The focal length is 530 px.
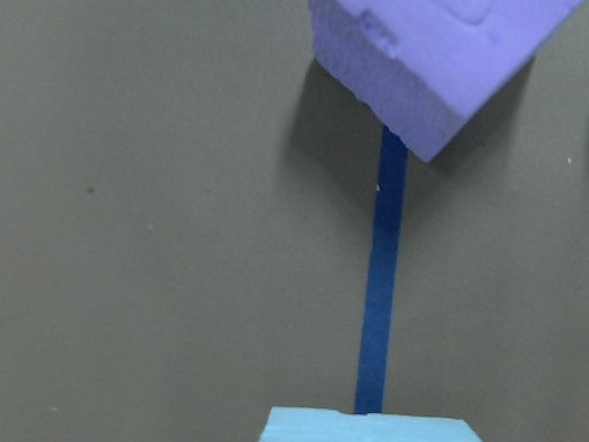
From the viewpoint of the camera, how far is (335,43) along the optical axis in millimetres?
167

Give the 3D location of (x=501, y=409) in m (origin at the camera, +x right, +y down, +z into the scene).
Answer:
(0.074, 0.067, 0.185)

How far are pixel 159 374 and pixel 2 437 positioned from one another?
0.062 meters

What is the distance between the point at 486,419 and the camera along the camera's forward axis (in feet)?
0.609

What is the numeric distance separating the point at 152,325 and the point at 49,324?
0.125 feet

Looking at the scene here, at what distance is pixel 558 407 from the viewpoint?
184mm

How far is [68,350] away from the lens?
0.651ft

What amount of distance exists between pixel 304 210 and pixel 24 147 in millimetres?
107

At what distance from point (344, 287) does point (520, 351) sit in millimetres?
67

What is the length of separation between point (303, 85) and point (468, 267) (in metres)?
0.090

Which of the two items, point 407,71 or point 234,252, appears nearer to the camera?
point 407,71

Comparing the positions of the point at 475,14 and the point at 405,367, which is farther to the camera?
the point at 405,367

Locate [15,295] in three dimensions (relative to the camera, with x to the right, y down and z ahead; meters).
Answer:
(-0.102, 0.028, 0.201)

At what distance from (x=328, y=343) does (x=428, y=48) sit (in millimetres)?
107

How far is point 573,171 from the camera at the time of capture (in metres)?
0.190

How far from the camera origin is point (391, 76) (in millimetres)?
150

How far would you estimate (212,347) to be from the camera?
19.5cm

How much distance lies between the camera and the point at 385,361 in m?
0.190

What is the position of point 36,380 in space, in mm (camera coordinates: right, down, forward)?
(-94, 58, 198)

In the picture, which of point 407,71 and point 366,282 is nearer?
point 407,71

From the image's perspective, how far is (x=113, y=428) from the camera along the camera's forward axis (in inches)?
7.68
